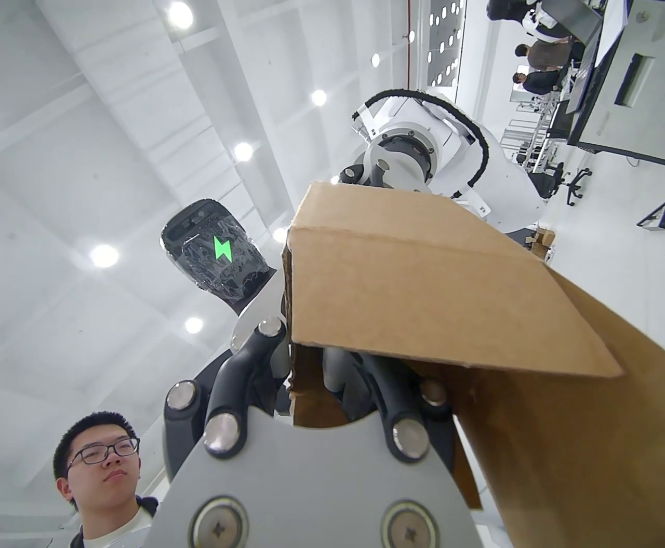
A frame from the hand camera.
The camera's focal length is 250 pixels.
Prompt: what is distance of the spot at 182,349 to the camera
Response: 3.68 m

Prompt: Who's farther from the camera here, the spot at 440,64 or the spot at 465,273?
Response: The spot at 440,64

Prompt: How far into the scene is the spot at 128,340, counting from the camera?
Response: 3.16 m

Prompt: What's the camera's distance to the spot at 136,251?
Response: 3.00 m

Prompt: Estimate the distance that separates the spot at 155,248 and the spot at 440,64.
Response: 6.92 m

